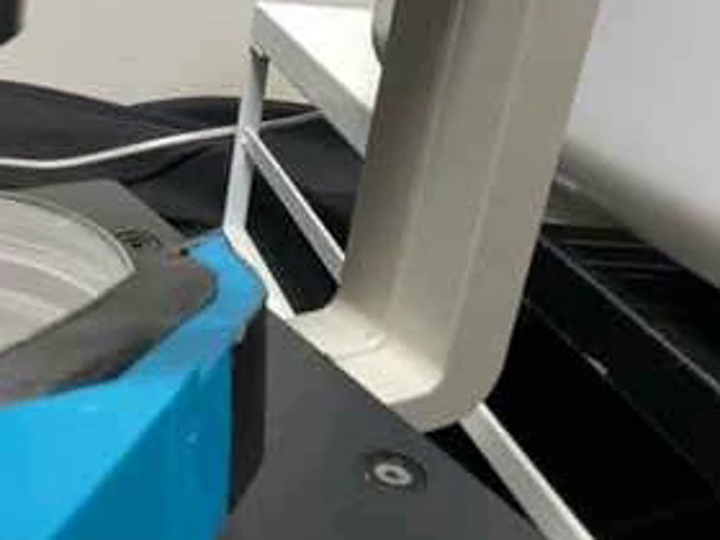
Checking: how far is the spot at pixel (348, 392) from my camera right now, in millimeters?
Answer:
Close to 248mm.
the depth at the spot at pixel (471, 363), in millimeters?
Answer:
It's 283mm away.
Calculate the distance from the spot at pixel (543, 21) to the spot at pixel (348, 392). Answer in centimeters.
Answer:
8.7cm
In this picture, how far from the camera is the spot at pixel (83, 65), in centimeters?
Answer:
It's roughly 89.8cm from the lens.
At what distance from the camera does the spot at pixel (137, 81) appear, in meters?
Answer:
Depth: 0.923m.
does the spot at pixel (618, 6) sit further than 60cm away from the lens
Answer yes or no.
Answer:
no
